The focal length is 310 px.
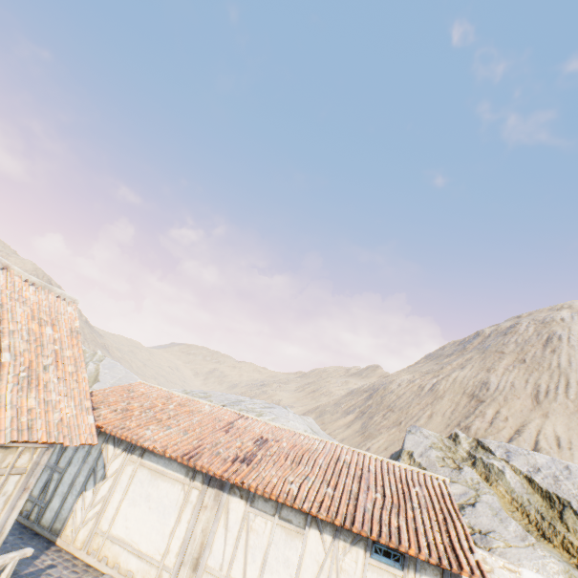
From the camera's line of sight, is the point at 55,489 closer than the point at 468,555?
No

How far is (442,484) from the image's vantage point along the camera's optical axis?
9261 mm

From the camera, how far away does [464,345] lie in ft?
244

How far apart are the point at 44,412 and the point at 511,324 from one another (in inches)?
3355

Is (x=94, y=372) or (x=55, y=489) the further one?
(x=94, y=372)

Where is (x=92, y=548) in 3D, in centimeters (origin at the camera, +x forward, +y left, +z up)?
(806, 519, -686)

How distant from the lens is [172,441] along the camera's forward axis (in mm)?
8529

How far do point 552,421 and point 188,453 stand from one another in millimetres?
43067

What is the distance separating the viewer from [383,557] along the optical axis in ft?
22.2

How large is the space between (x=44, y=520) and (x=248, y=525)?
6.07 meters

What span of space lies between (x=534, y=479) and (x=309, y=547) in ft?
40.7

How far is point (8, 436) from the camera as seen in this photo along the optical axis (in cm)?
522

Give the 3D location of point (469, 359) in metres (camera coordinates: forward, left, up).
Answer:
(59.28, -34.97, -13.75)

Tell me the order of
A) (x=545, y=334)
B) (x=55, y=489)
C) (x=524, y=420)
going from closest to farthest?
(x=55, y=489) < (x=524, y=420) < (x=545, y=334)

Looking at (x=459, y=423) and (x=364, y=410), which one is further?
(x=364, y=410)

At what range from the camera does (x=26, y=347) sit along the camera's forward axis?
6492 millimetres

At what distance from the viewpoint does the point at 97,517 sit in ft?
27.4

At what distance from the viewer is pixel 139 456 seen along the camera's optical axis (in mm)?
8895

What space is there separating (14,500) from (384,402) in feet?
184

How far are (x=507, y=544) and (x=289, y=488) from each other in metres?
8.79

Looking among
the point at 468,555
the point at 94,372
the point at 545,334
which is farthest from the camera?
the point at 545,334

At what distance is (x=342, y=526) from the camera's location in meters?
7.13

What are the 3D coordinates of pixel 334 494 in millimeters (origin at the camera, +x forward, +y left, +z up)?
(7431, -1114, -4996)
